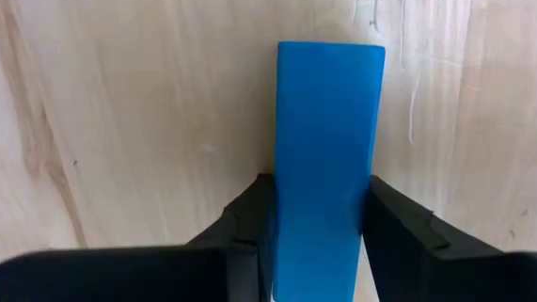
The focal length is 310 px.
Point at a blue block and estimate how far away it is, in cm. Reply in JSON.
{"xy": [328, 71], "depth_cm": 7.9}
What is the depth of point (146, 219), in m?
0.100
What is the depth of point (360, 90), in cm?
8.0
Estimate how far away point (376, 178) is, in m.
0.096
